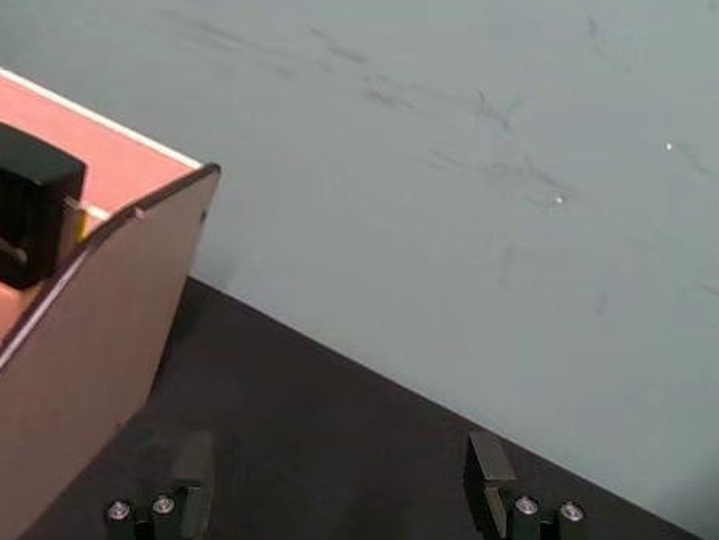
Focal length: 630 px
In terms of depth, which comes first from the camera: the surface at <449, 342> or the surface at <459, 31>? Tell me briefly.

The surface at <459, 31>, it seems.

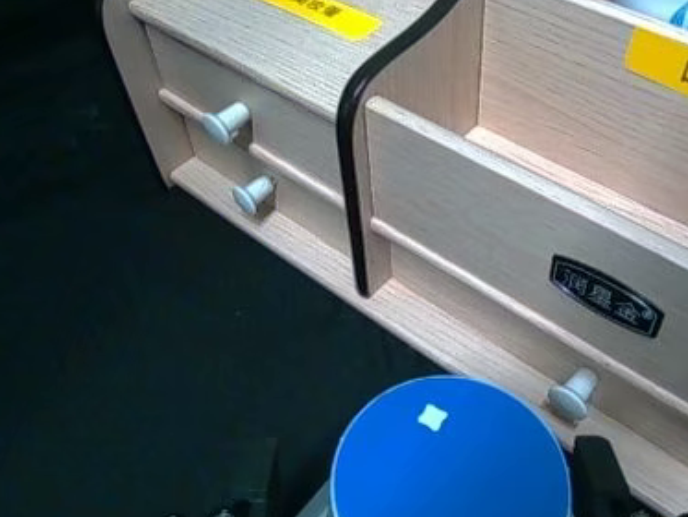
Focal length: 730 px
In terms of depth, which comes first from the camera: the surface at <524, 248> or the surface at <447, 324>? Tell me briefly.

The surface at <524, 248>, it seems.

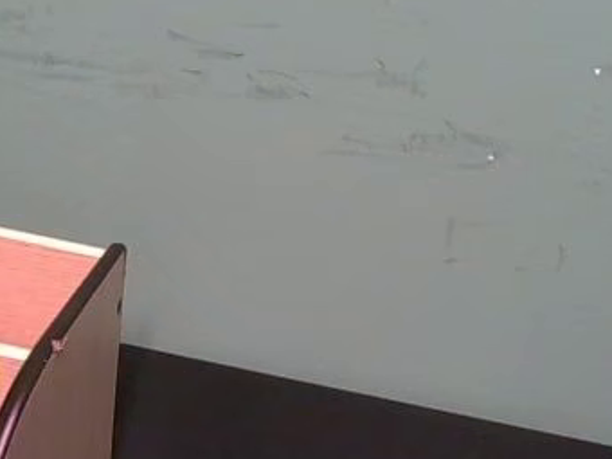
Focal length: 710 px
In terms of depth, which comes first from the camera: the surface at <513, 65> or the surface at <177, 355>? Tell me briefly.

The surface at <513, 65>, it seems.

